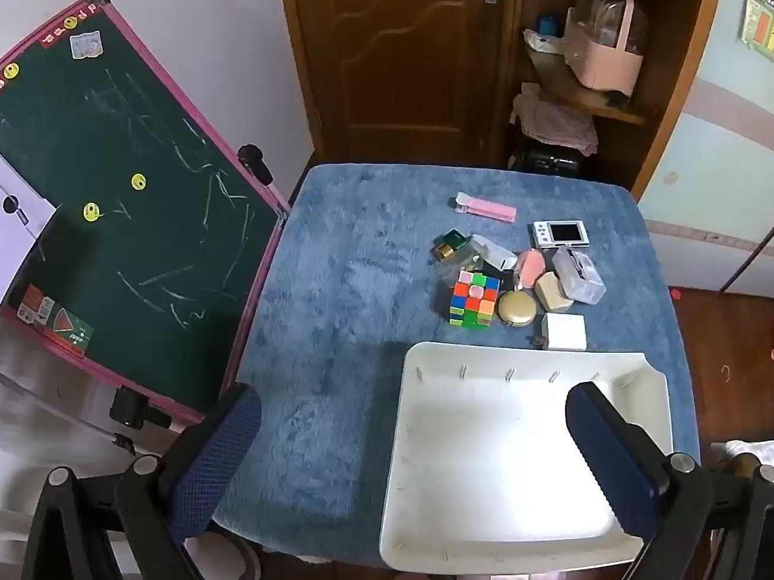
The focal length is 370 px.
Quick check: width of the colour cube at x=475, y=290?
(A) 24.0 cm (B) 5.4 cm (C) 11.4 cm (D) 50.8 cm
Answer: B
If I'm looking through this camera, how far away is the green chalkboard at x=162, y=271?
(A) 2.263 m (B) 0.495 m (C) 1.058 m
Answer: B
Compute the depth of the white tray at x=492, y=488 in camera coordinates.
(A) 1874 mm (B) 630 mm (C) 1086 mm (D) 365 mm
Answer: D
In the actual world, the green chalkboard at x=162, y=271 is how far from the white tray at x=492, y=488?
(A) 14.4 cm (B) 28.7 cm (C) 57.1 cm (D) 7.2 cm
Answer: C
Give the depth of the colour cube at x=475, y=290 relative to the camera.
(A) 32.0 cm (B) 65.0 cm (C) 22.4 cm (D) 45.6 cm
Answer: D
